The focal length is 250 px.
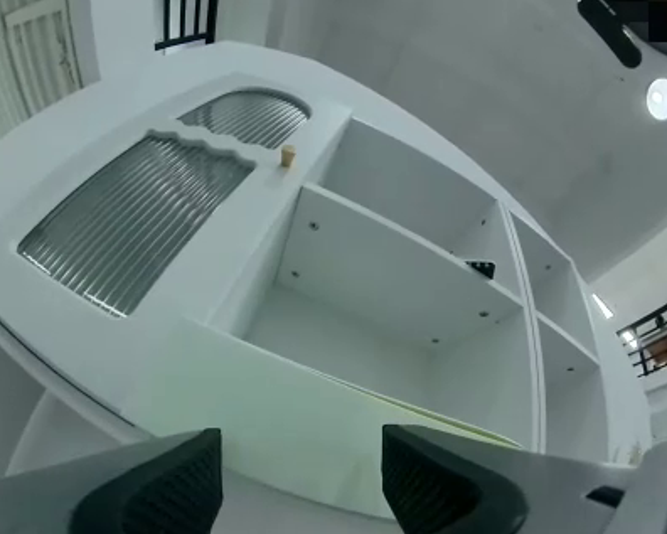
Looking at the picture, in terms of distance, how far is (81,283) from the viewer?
15.7 cm

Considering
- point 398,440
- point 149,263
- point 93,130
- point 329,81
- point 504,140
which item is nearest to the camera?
point 398,440

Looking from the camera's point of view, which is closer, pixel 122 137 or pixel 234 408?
pixel 234 408

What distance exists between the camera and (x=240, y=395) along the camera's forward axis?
4.04 inches

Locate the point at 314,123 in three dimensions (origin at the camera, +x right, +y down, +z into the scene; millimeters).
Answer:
(-28, -251, 423)

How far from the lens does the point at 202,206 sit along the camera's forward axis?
0.804ft

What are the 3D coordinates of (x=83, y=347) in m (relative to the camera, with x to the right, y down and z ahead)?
(-0.180, 0.053, 0.125)

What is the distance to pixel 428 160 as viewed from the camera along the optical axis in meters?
0.554

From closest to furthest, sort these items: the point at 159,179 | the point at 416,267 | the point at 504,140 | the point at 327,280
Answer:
the point at 159,179, the point at 416,267, the point at 327,280, the point at 504,140

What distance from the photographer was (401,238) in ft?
1.137

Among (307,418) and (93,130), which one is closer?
(307,418)

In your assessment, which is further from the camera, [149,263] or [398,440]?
[149,263]

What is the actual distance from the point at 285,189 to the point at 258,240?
0.287ft

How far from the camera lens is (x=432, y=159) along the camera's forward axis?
0.550 metres

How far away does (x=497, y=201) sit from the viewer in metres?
0.563

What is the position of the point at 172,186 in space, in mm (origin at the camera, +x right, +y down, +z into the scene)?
(-177, -97, 251)

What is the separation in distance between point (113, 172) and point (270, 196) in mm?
199

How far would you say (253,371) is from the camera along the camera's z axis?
0.111 meters

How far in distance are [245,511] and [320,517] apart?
121 mm

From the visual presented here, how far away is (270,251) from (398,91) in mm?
4638

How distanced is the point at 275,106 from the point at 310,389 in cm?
49.6

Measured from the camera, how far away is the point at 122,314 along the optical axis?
0.156 metres

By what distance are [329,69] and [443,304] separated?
83.74 inches
